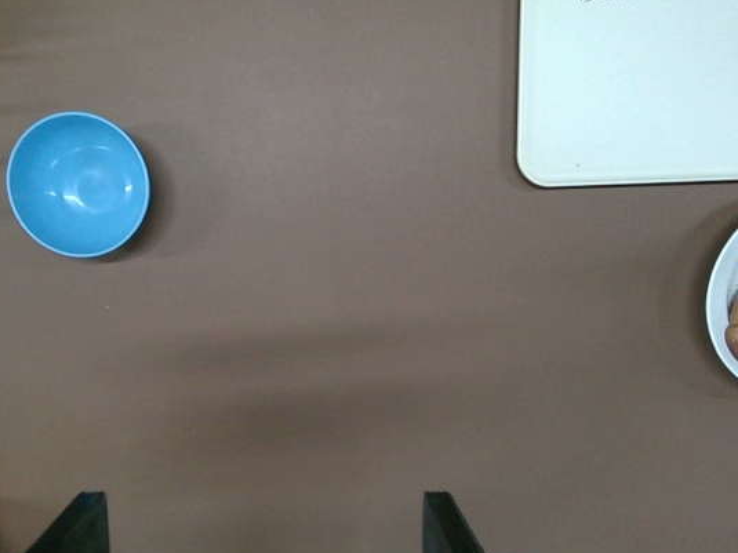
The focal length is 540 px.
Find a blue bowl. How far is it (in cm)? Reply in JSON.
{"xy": [77, 171], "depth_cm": 53.6}
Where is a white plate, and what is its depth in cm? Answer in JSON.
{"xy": [717, 319], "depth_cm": 54.3}
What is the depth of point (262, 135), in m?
0.544
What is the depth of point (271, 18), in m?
0.526
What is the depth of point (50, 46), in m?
0.531
